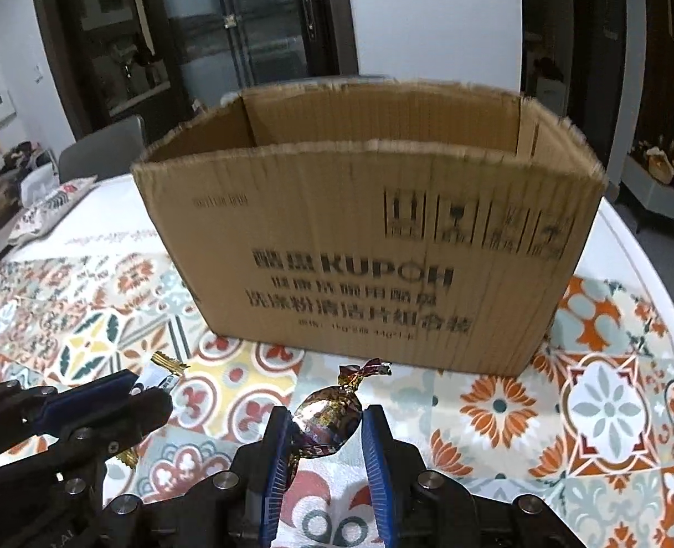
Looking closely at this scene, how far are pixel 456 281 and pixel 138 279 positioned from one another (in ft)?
1.09

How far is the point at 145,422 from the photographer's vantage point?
114mm

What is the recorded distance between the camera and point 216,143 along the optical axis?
234mm

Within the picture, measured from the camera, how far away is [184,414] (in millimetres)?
207

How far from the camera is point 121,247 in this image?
40.0 cm

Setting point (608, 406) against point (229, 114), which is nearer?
point (608, 406)

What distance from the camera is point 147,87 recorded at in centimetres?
243.7

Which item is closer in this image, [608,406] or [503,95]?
[608,406]

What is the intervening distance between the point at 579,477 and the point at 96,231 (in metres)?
0.67

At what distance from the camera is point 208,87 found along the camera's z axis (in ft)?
4.36

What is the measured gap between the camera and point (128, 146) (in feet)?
2.35

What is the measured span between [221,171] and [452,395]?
0.610 feet

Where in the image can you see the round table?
(643,286)

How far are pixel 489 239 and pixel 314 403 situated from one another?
0.10 metres

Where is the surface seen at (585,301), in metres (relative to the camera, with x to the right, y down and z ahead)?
(0.222, 0.016, 0.246)

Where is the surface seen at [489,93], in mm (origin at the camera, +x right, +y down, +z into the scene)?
(111, -136, 209)

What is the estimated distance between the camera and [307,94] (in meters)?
0.25

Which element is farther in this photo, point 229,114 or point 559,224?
point 229,114
